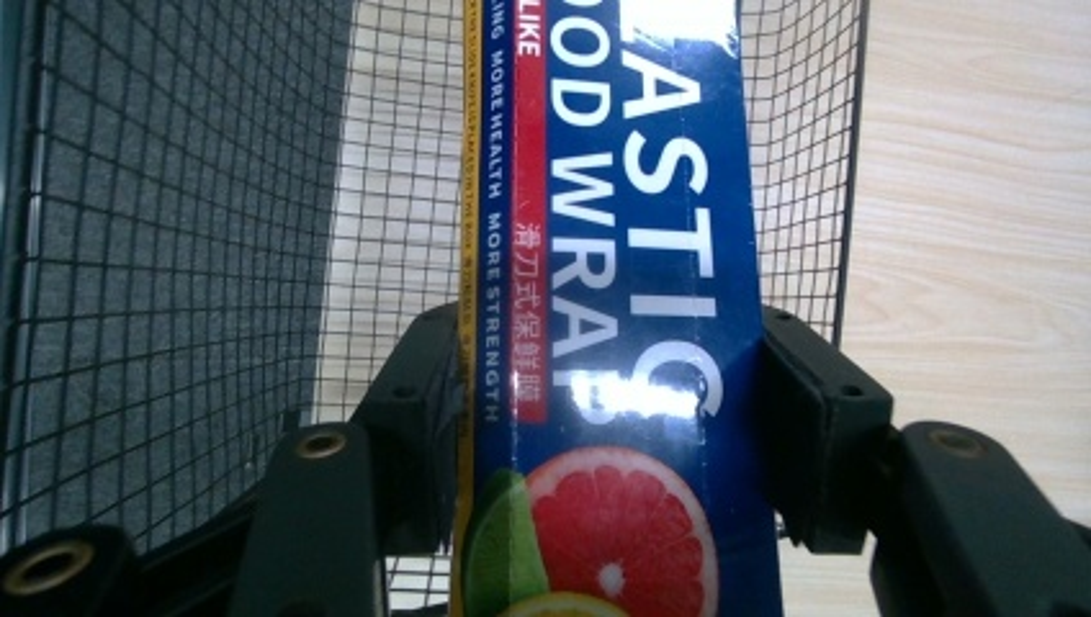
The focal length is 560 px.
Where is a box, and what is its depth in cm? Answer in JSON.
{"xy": [616, 525], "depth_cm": 7.8}
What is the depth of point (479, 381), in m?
0.081
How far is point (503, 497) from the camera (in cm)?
7.6
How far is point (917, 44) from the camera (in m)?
0.377
